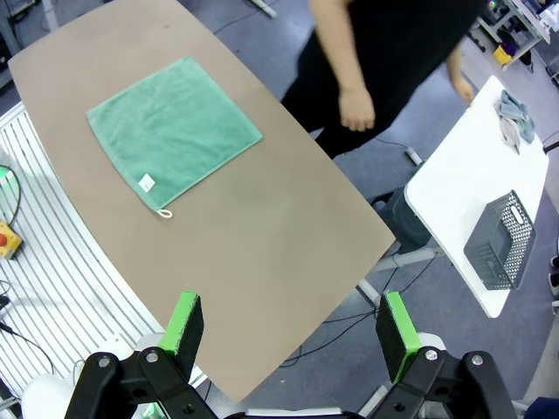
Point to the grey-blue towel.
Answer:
(514,111)

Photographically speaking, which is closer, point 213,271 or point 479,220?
point 213,271

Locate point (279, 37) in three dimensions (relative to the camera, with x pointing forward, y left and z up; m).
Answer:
(2.119, 0.006, 1.349)

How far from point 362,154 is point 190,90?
1.463 meters

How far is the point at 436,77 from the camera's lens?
2580mm

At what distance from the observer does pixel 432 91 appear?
2.490 metres

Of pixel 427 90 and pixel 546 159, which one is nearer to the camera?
pixel 546 159

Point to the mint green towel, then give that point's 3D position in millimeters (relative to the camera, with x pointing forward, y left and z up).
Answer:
(174, 133), at (741, 265, 208)

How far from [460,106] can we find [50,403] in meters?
3.337

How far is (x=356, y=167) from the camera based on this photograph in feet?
6.463

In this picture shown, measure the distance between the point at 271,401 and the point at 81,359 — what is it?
1.114 metres

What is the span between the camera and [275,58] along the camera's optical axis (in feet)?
6.684

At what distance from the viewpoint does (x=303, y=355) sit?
1580mm

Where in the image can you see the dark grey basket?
(499,239)

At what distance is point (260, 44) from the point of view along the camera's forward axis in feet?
6.711

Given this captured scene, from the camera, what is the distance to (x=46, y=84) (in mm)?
667

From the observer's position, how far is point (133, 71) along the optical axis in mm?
754

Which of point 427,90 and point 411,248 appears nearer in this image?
point 411,248

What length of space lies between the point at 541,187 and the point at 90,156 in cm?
188.0

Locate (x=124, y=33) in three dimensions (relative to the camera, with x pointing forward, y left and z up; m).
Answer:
(0.779, 0.483, 0.566)
